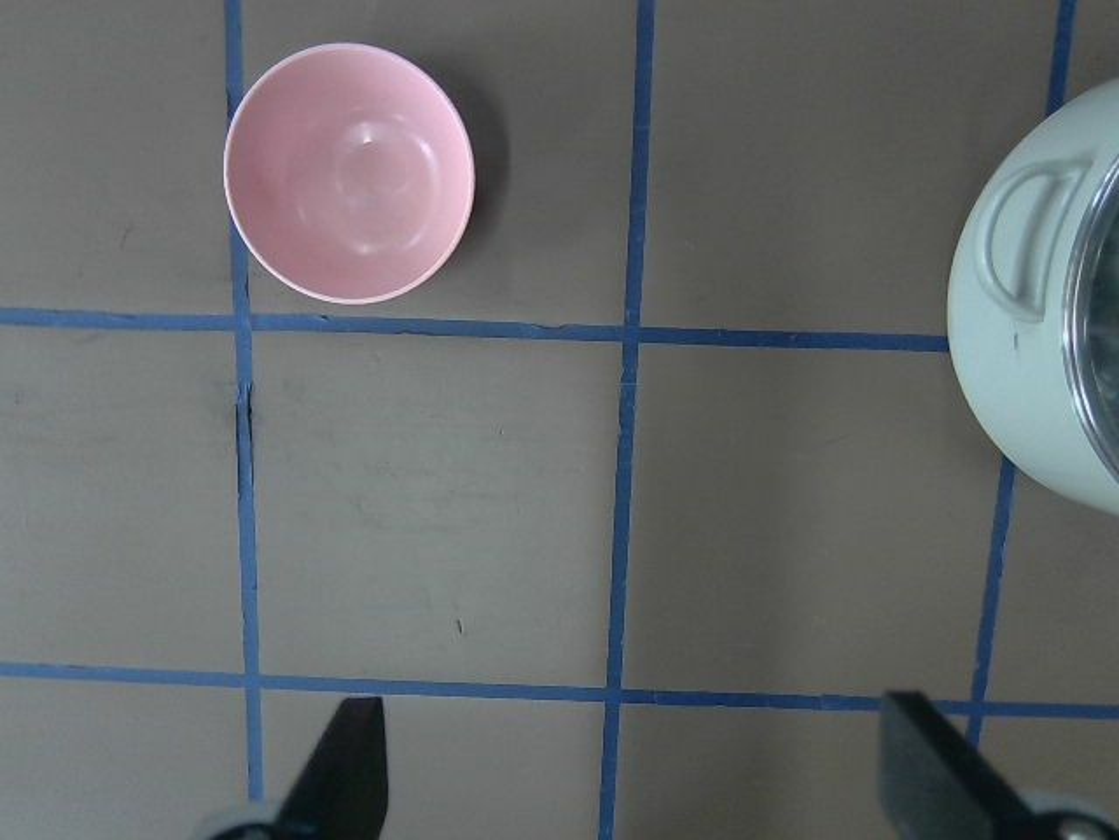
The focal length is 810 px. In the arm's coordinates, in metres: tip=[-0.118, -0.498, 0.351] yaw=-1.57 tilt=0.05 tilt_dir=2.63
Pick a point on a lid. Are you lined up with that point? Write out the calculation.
Lid: pixel (1090, 363)
Where the gripper would land: (598, 430)
Offset right in the image ≈ 0.225 m
Offset up in the image ≈ 0.051 m
Image right, in the arm's axes = (cos(yaw), sin(yaw)) = (cos(-1.57), sin(-1.57)) = (0.001, -1.000)
Image up, in the arm's axes = (-sin(yaw), cos(yaw)) = (1.000, 0.001)
Move = offset right × image right + offset up × image up = 0.225 × (0.001, -1.000) + 0.051 × (1.000, 0.001) = (0.051, -0.225) m
Target = tip + move = (-0.118, -0.498) + (0.051, -0.225) = (-0.067, -0.723) m
Length of the move = √(0.051² + (-0.225)²) = 0.231 m
Lined up (within 0.02 m)? 0.231 ≥ 0.02, so no
